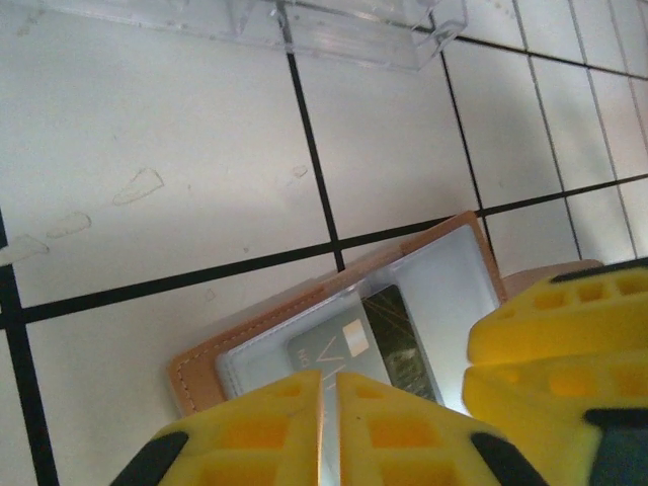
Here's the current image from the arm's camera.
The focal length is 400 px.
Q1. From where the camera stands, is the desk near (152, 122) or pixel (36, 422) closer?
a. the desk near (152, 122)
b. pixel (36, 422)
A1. b

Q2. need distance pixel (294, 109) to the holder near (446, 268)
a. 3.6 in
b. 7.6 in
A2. a

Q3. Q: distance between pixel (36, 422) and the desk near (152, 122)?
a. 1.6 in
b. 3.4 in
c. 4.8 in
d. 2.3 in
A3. b

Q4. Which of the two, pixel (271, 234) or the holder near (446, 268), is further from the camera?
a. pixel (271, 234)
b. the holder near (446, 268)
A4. b

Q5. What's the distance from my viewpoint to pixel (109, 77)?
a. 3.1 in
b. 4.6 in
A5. b

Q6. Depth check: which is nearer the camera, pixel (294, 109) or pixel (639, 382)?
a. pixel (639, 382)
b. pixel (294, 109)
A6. a

